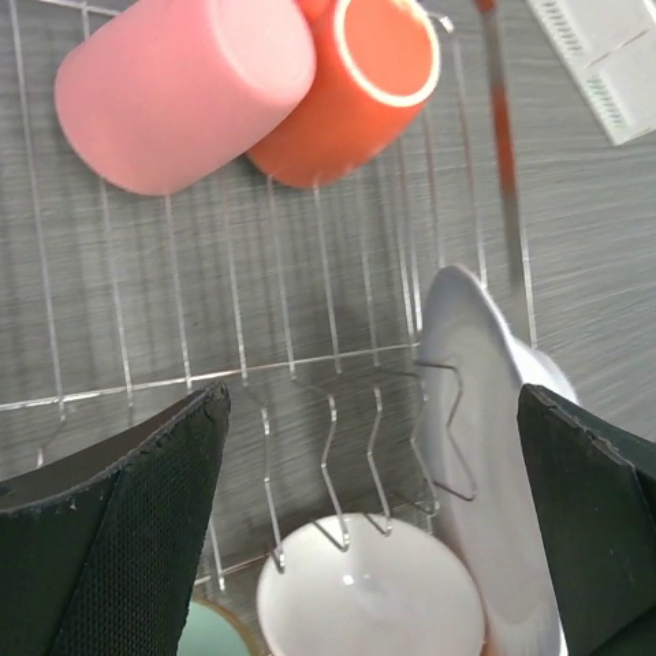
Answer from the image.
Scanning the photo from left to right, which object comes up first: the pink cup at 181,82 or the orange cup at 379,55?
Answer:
the pink cup
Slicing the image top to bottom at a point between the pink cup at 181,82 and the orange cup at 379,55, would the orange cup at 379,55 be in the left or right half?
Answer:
right
